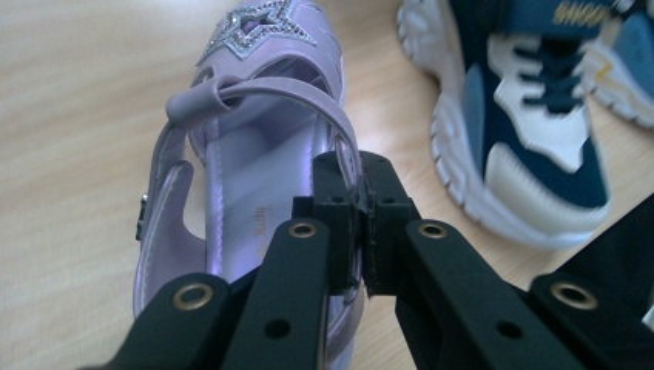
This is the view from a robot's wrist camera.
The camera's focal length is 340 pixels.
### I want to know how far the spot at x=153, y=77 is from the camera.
The spot at x=153, y=77 is at a depth of 0.21 metres.

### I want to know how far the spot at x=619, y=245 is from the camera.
The spot at x=619, y=245 is at a depth of 0.23 metres.

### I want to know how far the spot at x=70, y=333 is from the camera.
The spot at x=70, y=333 is at a depth of 0.14 metres.

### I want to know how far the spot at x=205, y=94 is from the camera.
The spot at x=205, y=94 is at a depth of 0.09 metres.

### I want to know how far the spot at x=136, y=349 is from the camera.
The spot at x=136, y=349 is at a depth of 0.05 metres.

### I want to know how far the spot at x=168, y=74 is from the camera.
The spot at x=168, y=74 is at a depth of 0.21 metres.

